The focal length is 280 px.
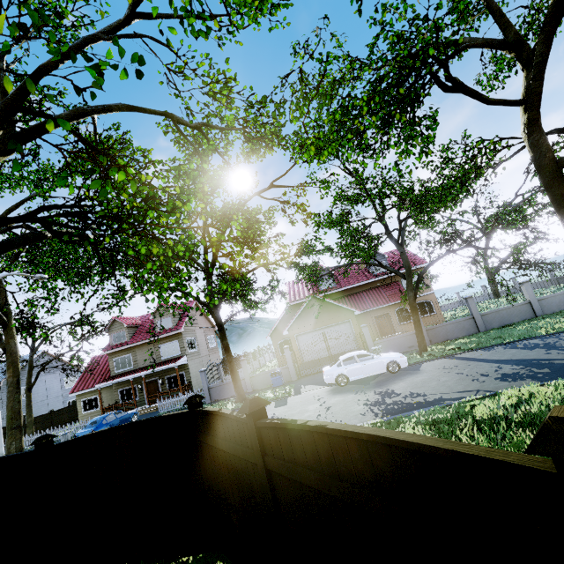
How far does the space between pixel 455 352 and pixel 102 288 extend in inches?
712

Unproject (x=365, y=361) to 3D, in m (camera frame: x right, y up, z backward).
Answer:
(4.44, -4.25, -15.04)

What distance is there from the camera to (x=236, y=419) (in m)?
3.77

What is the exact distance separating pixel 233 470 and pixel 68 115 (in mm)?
9885

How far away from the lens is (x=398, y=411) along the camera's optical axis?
948 cm

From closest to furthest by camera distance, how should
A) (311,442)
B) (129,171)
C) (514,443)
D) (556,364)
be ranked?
(311,442)
(129,171)
(514,443)
(556,364)

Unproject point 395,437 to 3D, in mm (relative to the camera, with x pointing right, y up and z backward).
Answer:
(729, -1002, -1816)

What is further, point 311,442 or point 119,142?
point 119,142

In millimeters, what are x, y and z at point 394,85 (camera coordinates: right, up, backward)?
(2739, 4802, -6875)

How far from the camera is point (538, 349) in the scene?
11867mm

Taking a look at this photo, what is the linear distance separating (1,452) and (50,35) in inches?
516

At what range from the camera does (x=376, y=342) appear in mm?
20062

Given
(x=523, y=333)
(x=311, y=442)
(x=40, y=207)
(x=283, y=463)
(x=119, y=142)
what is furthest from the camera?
(x=119, y=142)

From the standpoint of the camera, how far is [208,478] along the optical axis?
4969 mm

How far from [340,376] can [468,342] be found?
793 cm

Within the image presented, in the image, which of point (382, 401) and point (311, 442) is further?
point (382, 401)

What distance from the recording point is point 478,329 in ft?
62.7

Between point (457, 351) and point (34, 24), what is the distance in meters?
18.9

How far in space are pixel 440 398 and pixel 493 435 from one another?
3539 mm

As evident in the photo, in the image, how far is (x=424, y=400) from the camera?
975 cm

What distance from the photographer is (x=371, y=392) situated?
1241 cm

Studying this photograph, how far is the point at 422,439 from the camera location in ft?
5.61

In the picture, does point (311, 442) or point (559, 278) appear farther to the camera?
point (559, 278)
